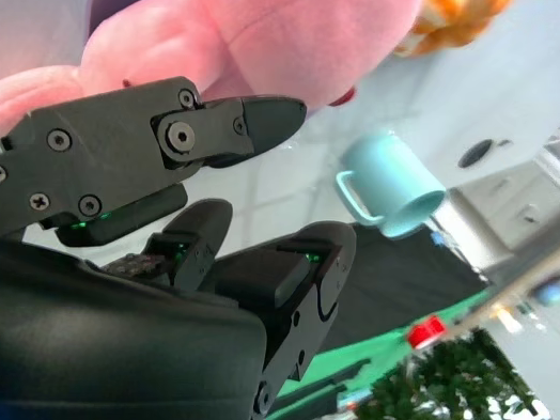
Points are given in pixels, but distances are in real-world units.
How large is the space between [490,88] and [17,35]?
46.8 centimetres

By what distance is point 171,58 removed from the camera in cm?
18.0

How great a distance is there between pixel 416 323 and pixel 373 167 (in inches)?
23.92

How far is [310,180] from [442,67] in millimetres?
176

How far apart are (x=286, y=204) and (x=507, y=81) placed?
0.976ft

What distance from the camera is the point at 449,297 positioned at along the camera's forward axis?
93.7 centimetres

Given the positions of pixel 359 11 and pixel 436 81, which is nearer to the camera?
pixel 359 11

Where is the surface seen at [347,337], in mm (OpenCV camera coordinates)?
(137, 258, 848)

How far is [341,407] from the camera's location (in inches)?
56.91

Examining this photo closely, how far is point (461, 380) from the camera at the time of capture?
3.408 m

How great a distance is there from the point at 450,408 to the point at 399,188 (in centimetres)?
377.3

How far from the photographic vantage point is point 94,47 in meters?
0.185

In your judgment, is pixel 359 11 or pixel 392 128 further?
pixel 392 128

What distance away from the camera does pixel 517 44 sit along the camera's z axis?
450 mm

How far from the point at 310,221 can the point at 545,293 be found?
6.705ft

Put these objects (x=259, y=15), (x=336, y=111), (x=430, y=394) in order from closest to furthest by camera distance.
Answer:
(x=259, y=15) → (x=336, y=111) → (x=430, y=394)

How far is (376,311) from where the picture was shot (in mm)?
887

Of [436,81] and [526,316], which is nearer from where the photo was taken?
[436,81]

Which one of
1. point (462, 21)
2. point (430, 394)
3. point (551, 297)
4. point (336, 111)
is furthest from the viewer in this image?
point (430, 394)

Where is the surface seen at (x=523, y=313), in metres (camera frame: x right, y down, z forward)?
(1.304, 0.557, 2.234)

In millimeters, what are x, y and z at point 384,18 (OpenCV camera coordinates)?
(45, -84, 186)

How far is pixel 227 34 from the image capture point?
0.606 ft

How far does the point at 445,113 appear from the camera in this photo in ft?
1.610
